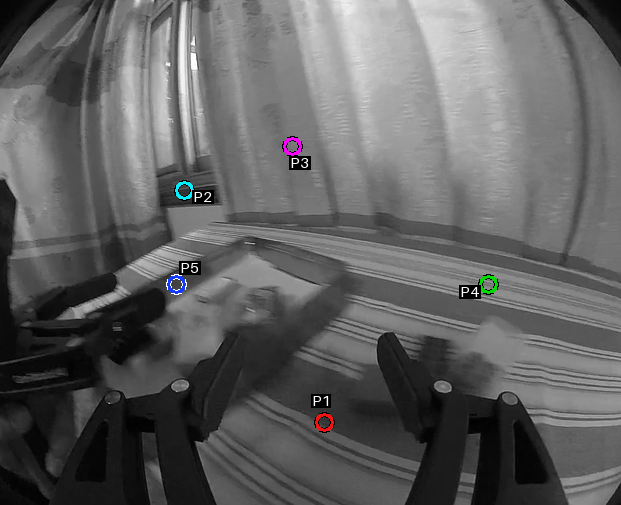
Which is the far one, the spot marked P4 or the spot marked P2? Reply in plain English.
Between the spot marked P2 and the spot marked P4, the one that lies farther from the camera is the spot marked P2.
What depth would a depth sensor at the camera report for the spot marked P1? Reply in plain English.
The distance from the camera to the spot marked P1 is 0.154 m.
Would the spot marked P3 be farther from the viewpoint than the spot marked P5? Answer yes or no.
yes
